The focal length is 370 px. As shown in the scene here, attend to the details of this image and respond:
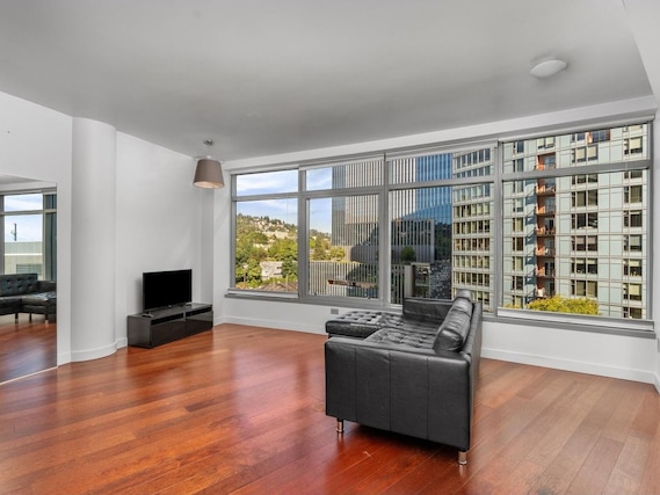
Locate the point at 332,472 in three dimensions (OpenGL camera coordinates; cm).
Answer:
(1, -132, -219)

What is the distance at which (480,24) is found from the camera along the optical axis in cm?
256

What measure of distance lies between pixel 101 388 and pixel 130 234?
7.48ft

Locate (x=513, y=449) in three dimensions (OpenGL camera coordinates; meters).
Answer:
(1.19, -1.32, -2.49)

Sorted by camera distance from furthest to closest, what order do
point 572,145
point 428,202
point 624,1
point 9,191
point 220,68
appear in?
point 428,202 → point 572,145 → point 9,191 → point 220,68 → point 624,1

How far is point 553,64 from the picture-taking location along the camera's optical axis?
3079mm

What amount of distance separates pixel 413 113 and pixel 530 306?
2.65 meters

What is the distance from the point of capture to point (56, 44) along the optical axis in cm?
265

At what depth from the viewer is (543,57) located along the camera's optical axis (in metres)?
3.02

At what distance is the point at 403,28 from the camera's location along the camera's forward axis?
258 centimetres

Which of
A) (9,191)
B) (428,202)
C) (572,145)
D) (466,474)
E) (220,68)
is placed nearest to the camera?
(466,474)

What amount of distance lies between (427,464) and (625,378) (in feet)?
9.33

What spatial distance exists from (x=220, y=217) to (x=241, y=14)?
14.4 ft

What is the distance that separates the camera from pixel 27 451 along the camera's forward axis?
7.59 ft

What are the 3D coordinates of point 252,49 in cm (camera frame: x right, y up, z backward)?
(-59, 149, -278)

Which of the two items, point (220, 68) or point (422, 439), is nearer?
point (422, 439)

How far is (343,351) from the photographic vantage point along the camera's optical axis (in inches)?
102

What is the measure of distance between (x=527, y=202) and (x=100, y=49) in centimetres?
454

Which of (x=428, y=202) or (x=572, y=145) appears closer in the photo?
(x=572, y=145)

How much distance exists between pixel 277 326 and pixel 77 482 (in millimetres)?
4021

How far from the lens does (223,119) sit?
4336 mm

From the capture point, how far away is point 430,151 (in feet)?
16.3

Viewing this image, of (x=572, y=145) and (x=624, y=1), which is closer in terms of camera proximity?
(x=624, y=1)
